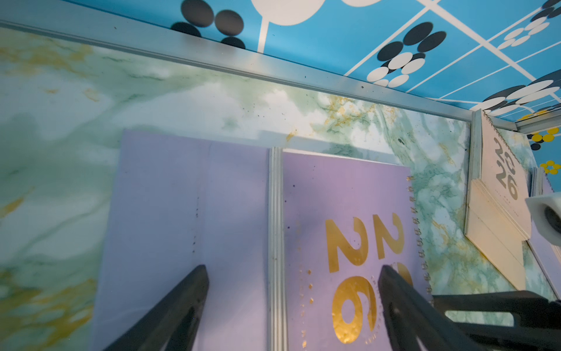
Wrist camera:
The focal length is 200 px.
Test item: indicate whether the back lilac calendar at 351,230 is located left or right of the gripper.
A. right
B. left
A
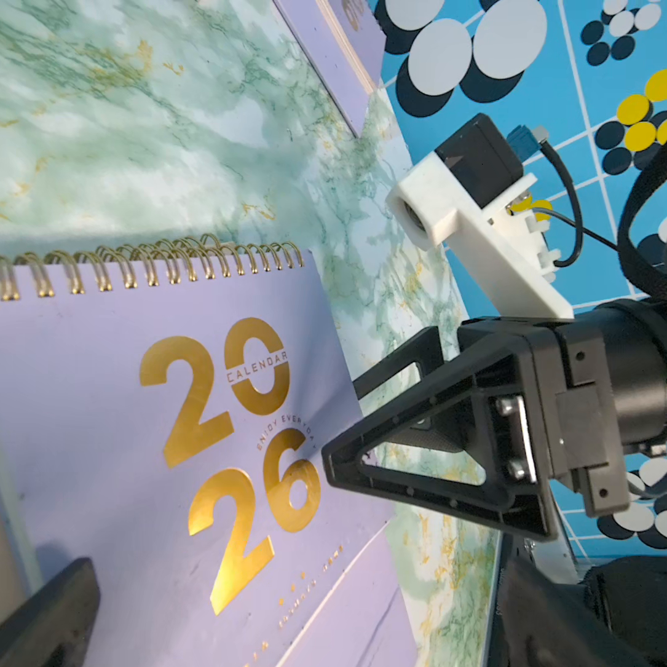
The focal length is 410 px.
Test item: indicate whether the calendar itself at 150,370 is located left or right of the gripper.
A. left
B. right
A
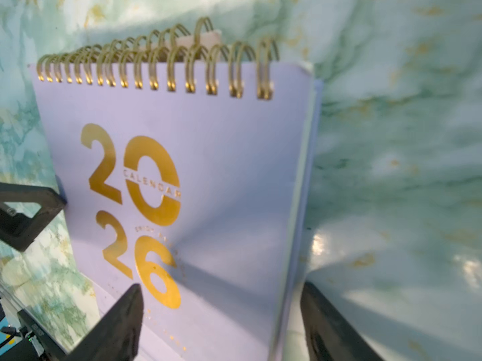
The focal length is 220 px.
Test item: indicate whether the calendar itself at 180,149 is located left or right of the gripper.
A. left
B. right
A
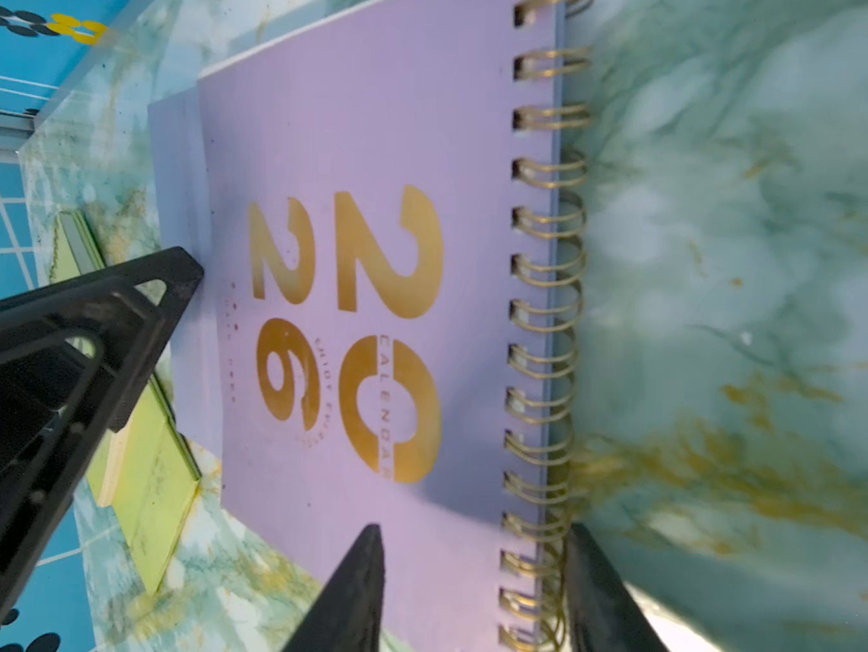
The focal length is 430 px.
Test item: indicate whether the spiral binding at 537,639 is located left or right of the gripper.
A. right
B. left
A
